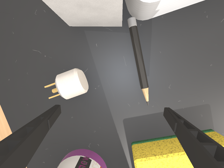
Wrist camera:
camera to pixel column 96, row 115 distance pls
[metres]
Roughly 0.177 metres
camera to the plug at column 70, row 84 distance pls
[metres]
Roughly 0.140 metres
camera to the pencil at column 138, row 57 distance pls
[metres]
Roughly 0.160 metres
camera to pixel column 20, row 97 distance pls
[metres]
Roughly 0.181 metres
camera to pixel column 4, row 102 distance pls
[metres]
Roughly 0.183 metres
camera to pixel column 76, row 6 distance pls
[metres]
Roughly 0.119 metres
